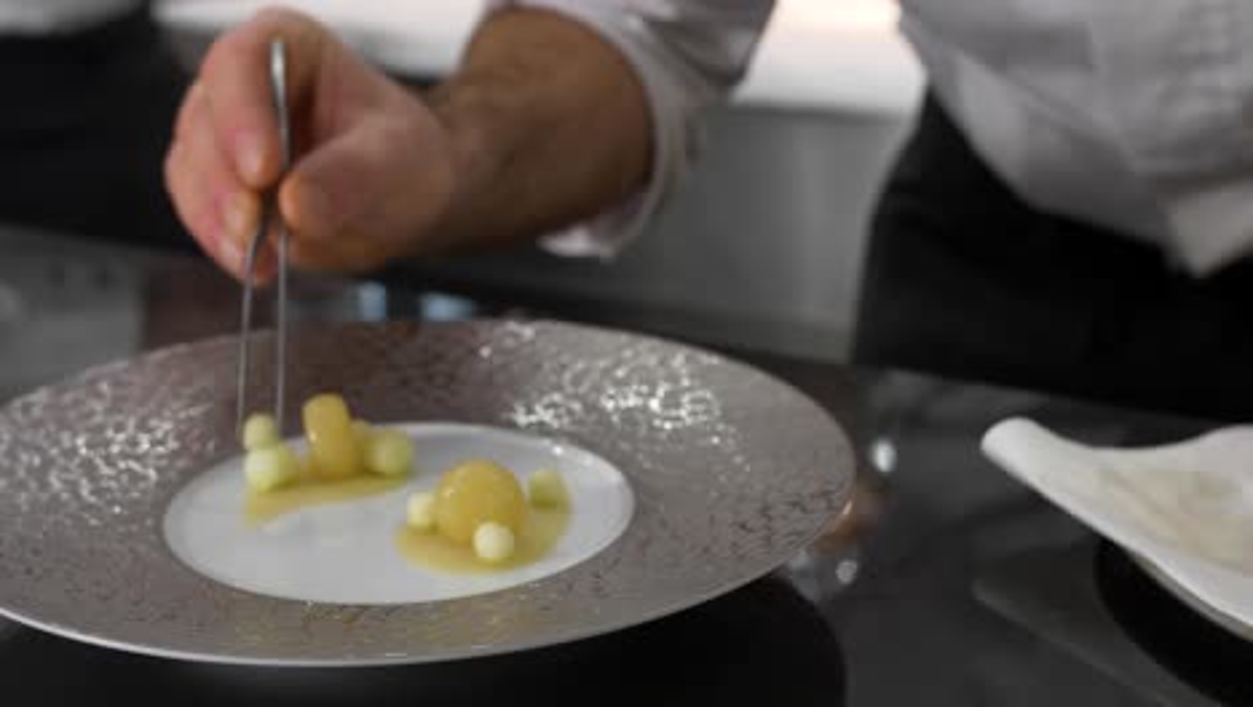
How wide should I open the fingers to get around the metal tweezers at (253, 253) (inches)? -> Looks like 0.5 in.
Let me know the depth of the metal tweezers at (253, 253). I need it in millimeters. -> It's about 884 mm away.
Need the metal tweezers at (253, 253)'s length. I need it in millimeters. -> I'd put the metal tweezers at (253, 253) at 135 mm.
